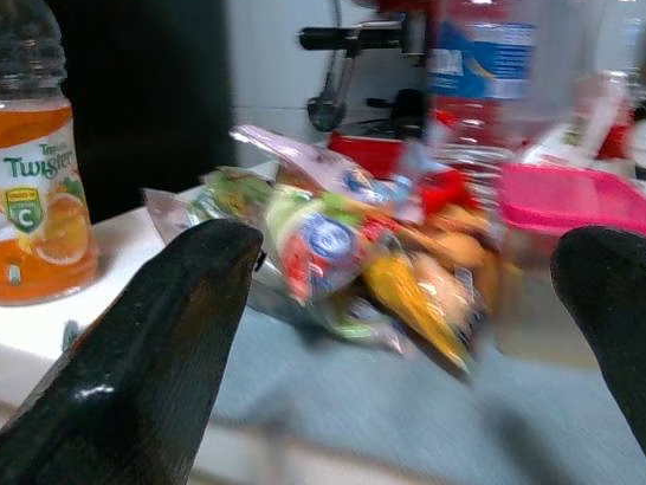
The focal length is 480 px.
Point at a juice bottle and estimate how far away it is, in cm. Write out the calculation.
Pixel: (33, 188)
Edge pixels: (44, 2), (44, 301)
Size in the image = 301 − 2 = 299 px
Real size ≈ 15.1 cm
Depth = focal length × real size ÷ size in the image = 480 × 15.1 ÷ 299 = 24.2 cm
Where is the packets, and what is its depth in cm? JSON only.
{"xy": [346, 249], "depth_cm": 19.2}
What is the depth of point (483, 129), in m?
0.307
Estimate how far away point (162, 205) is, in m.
0.245
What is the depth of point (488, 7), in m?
0.284
